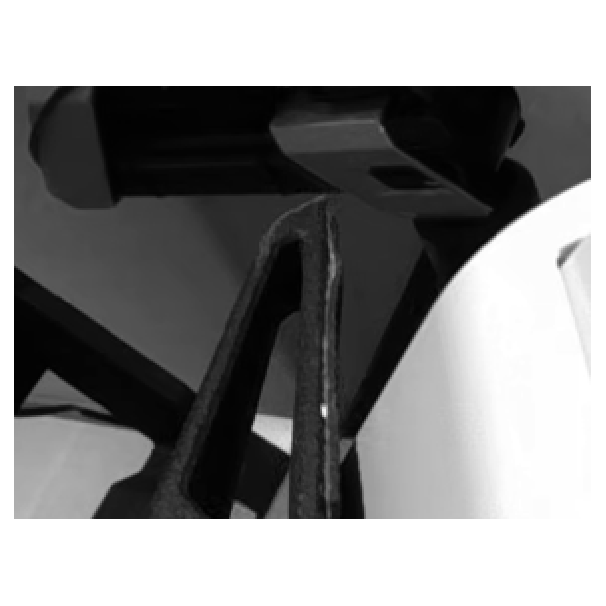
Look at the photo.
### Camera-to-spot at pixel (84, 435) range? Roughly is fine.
1659 mm

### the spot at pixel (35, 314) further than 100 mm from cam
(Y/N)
Y

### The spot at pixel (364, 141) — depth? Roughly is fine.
558 mm

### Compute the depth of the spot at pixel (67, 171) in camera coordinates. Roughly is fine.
705 mm

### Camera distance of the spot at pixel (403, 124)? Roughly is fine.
541 mm

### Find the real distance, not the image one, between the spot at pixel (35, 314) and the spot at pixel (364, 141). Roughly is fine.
291 mm

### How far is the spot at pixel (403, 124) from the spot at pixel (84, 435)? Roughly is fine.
1238 mm

